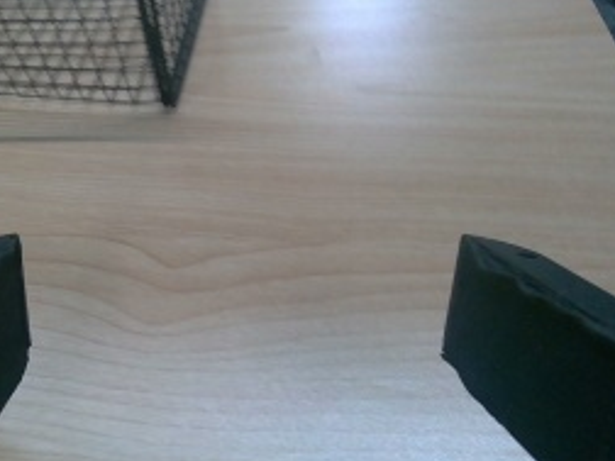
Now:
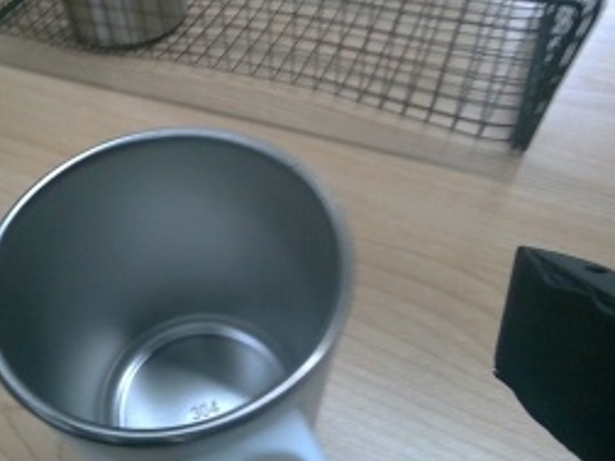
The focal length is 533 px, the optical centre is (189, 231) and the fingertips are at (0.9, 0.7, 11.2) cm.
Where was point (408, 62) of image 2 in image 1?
[59, 46]
